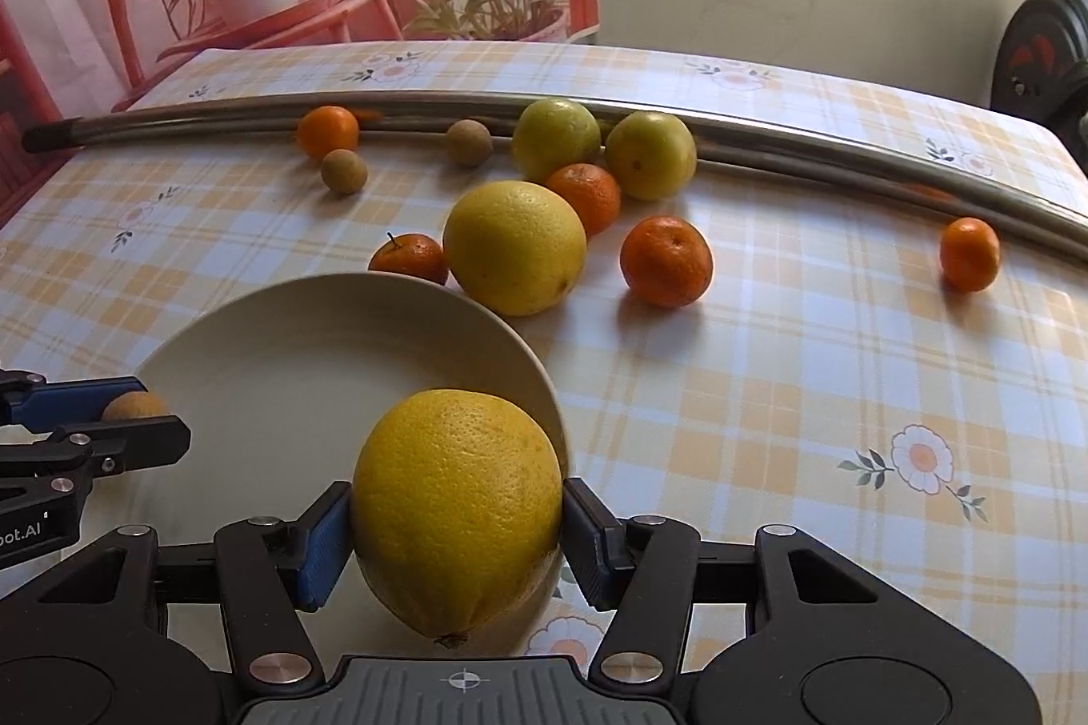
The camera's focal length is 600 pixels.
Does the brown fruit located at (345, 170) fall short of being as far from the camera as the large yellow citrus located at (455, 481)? no
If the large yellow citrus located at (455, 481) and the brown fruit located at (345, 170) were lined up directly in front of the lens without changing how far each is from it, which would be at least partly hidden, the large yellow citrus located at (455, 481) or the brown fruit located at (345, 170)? the brown fruit
